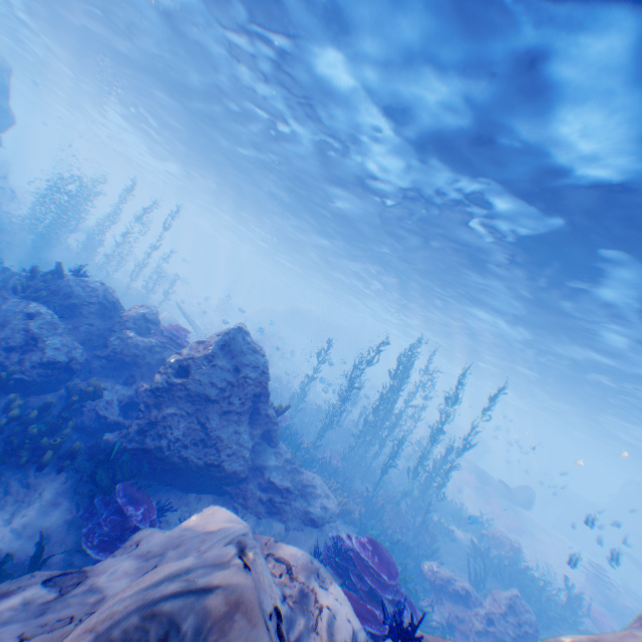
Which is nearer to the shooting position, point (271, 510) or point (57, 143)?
point (271, 510)

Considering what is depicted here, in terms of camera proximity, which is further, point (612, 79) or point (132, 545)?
point (612, 79)

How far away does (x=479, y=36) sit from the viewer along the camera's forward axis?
22.2ft

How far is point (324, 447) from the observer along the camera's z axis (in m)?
17.8

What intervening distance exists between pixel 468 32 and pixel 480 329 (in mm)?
21166

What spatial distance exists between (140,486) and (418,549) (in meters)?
12.7

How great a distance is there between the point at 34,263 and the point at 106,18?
42.7 feet

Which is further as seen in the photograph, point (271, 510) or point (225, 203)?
point (225, 203)

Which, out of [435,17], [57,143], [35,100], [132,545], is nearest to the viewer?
[132,545]

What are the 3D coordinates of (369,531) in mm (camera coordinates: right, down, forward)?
(1692, 7309, 11164)

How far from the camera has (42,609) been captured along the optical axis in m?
3.35

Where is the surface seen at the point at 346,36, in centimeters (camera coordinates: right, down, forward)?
(68, -751, 848)

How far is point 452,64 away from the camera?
761 centimetres

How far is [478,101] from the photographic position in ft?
26.5

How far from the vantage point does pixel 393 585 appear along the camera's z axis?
6699 millimetres

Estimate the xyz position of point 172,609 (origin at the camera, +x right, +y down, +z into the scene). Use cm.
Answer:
(-95, 185, 205)

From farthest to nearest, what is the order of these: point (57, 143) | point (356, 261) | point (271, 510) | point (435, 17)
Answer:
1. point (57, 143)
2. point (356, 261)
3. point (271, 510)
4. point (435, 17)

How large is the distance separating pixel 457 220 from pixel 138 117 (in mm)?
24701

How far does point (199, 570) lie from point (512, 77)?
1011 centimetres

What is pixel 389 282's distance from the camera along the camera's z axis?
26.7m

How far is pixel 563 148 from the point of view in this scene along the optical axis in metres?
7.98

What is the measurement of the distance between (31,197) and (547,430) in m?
79.9

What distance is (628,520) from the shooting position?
1345 inches
